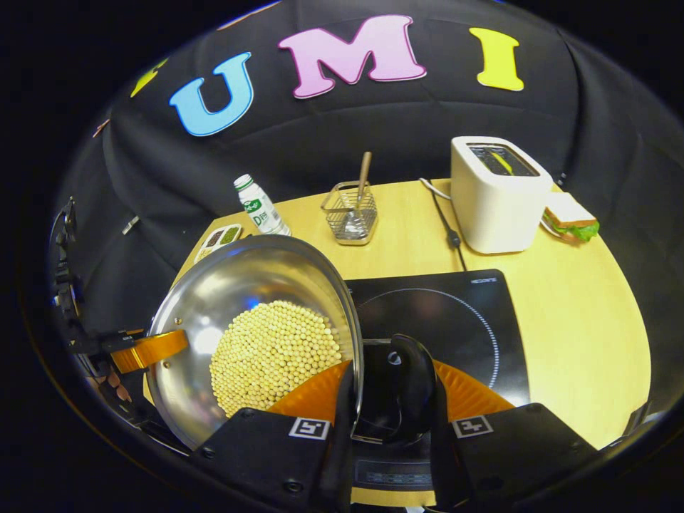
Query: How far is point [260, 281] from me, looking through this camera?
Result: 242 mm
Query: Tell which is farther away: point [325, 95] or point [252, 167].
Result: point [252, 167]
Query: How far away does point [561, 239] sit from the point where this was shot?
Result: 290 mm
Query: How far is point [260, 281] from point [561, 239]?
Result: 511 mm
